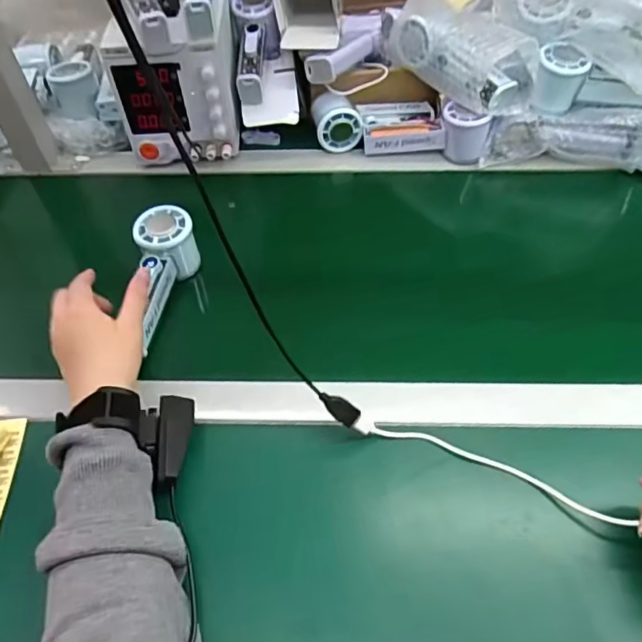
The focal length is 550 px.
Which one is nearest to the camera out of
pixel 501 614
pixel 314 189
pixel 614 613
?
pixel 614 613

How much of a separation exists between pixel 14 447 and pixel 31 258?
0.433 metres

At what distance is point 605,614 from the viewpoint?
0.391 meters

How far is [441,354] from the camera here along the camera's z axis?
3.282 ft

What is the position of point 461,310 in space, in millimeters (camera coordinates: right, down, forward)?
(249, -19, 966)

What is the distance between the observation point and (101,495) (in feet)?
1.183

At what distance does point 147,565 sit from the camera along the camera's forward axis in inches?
13.58

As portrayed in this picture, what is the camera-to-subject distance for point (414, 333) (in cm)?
100.5

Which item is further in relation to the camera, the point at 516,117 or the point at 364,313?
the point at 364,313

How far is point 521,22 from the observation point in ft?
1.988

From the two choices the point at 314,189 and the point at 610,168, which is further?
the point at 314,189

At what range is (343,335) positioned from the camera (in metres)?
1.021

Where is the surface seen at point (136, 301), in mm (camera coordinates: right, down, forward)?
(-154, -17, 457)

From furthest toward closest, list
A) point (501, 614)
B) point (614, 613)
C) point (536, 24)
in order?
point (536, 24) > point (501, 614) > point (614, 613)

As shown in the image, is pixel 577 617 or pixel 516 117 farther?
pixel 516 117

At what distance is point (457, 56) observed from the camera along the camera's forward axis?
615 millimetres

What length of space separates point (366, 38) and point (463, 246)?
0.389m

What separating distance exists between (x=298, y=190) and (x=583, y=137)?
1.571 feet

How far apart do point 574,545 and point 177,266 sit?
16.90 inches

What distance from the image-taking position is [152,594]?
1.105 feet

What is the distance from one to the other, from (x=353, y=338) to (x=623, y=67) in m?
0.595

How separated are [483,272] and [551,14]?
16.34 inches

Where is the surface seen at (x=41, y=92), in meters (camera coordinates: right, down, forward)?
(-0.356, -0.291, 0.697)
